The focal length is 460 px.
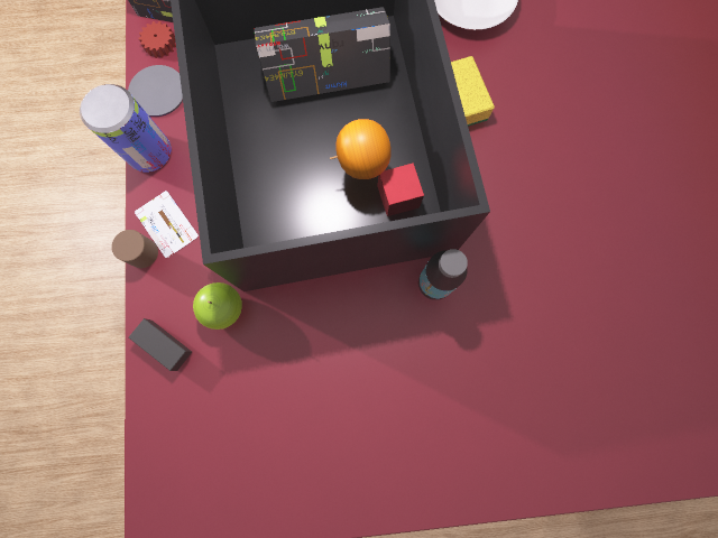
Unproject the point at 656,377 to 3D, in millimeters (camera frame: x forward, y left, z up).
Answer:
(609, -394, -143)

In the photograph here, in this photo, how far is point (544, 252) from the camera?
645 mm

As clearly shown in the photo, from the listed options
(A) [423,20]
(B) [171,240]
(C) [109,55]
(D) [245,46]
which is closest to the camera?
(A) [423,20]

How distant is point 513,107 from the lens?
0.693 m

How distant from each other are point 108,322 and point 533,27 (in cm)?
119.3

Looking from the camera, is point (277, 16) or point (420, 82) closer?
point (420, 82)

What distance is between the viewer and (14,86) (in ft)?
4.531

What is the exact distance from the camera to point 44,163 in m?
1.329

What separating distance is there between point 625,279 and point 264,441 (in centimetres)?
53.4

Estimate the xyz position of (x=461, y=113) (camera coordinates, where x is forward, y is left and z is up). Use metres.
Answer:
(0.502, -0.112, 0.169)

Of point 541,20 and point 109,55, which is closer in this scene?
point 541,20

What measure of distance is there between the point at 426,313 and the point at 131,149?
0.445 meters

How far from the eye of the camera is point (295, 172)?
0.667 m

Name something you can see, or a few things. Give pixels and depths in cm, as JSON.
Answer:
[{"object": "gear", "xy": [157, 39], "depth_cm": 69.6}, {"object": "cylinder", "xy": [135, 249], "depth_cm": 60.0}, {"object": "cube", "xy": [399, 189], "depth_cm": 61.0}, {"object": "box", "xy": [159, 344], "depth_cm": 59.2}]

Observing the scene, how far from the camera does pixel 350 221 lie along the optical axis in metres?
0.651

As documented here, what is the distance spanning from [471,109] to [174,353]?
1.713 feet

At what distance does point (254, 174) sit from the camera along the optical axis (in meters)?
0.666

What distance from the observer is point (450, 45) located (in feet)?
2.346
